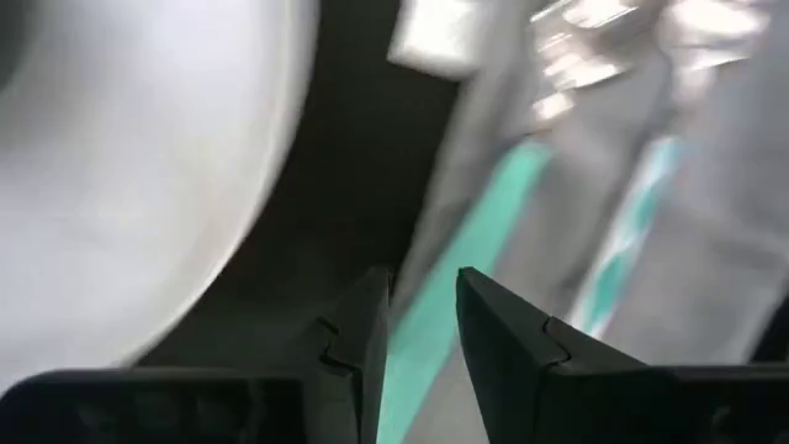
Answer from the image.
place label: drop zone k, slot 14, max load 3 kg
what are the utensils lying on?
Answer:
a grey cloth
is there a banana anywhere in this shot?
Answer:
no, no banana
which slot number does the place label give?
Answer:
the label gives slot 14.
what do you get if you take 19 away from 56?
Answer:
37
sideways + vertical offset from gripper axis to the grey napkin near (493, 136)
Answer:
2.5cm right, 3.4cm up
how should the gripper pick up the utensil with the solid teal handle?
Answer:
line the jaws up across the handle and close them gently around it.
